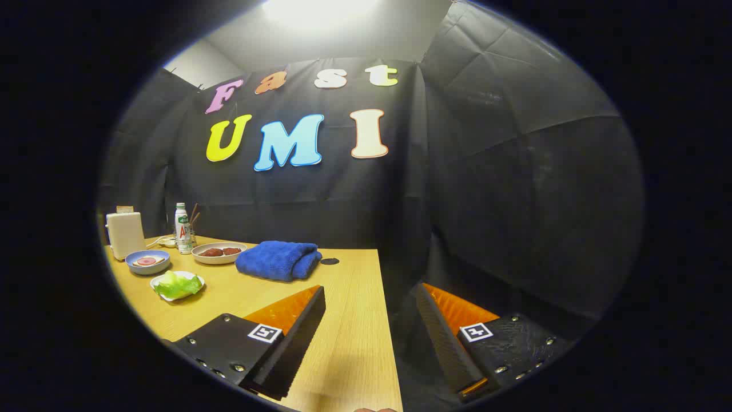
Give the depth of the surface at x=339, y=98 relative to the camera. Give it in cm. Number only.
58.8

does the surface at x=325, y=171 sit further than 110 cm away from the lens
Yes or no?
No

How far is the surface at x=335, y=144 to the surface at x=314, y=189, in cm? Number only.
20.3

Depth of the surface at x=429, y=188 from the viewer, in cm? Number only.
63.1

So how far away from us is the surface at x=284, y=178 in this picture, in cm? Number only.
62.9

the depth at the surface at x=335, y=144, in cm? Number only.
62.2

